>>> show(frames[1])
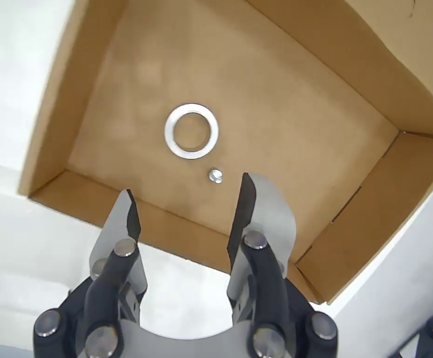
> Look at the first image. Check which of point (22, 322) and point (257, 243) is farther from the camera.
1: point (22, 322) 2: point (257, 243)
1
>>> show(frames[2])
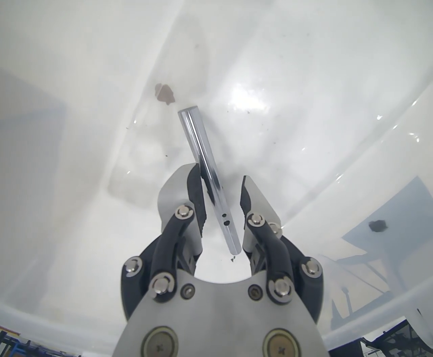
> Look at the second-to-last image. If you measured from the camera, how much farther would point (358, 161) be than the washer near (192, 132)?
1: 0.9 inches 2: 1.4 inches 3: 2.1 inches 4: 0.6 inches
3
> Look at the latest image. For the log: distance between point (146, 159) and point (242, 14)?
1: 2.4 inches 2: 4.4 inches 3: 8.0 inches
2
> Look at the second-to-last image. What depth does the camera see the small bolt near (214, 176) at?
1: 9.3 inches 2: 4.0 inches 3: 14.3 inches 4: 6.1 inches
1
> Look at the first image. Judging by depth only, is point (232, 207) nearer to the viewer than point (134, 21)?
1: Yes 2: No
2
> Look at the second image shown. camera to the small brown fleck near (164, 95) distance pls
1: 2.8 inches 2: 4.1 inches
2
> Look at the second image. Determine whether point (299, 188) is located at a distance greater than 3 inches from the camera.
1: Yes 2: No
1
